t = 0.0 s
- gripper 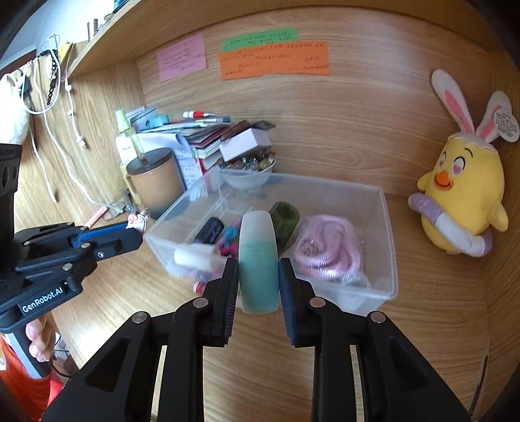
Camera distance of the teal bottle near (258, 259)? ~115 mm
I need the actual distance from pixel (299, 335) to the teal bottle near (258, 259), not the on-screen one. ~56 mm
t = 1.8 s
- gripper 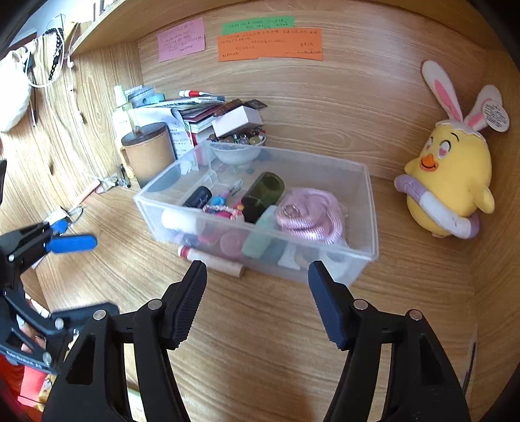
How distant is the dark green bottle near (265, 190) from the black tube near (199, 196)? ~94 mm
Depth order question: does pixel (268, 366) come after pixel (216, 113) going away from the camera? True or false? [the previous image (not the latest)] False
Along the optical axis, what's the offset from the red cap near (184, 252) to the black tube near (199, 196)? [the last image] ~50 mm
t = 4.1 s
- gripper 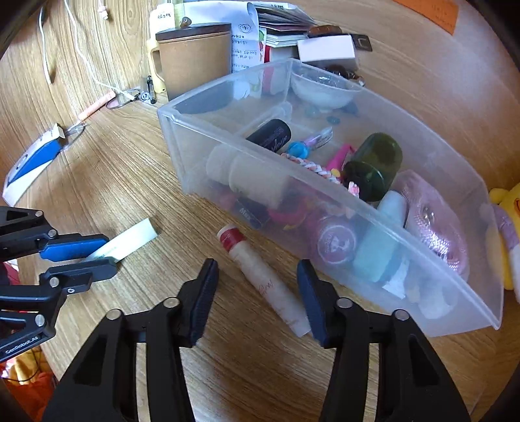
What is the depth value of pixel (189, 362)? ~92 mm
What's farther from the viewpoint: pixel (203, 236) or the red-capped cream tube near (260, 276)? Pixel (203, 236)
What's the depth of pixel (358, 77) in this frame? ~193 mm
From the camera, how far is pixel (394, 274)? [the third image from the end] ~131 mm
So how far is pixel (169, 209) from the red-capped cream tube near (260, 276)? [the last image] ~87 mm
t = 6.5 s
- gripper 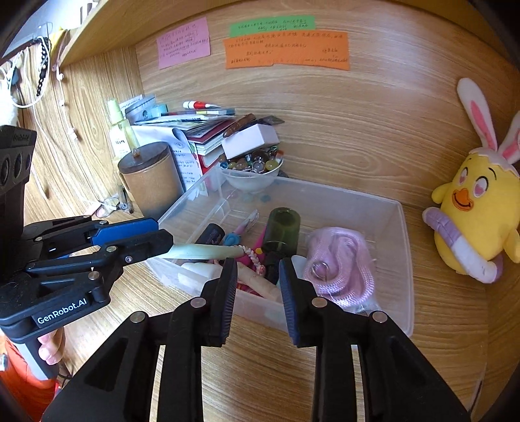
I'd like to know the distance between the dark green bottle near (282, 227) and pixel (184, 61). ~370 mm
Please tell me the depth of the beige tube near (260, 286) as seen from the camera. ~172 mm
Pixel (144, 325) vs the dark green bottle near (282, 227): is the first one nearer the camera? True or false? True
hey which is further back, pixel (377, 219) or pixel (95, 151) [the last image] Pixel (95, 151)
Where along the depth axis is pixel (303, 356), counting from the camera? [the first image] ~155 mm
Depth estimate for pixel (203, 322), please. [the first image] ~69 mm
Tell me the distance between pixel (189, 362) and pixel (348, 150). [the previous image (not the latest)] ~226 mm
